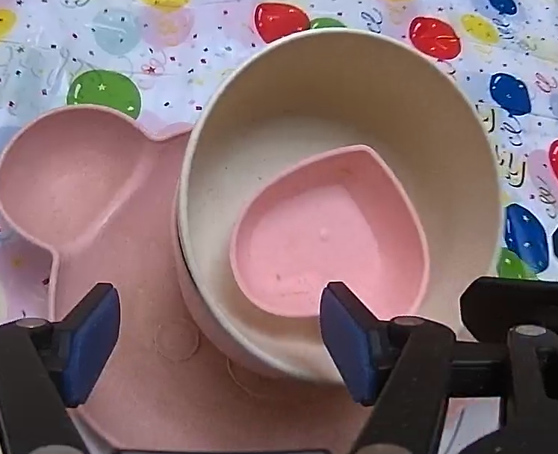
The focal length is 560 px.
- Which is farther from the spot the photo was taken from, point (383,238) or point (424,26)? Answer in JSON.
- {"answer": "point (424,26)"}
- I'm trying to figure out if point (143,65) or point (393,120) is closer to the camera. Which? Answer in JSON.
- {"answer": "point (393,120)"}
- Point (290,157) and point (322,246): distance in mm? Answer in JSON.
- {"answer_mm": 37}
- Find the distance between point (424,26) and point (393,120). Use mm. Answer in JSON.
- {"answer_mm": 262}
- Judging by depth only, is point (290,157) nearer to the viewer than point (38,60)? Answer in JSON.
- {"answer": true}
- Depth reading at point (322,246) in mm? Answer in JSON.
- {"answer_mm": 213}
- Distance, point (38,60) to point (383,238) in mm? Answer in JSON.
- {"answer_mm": 233}
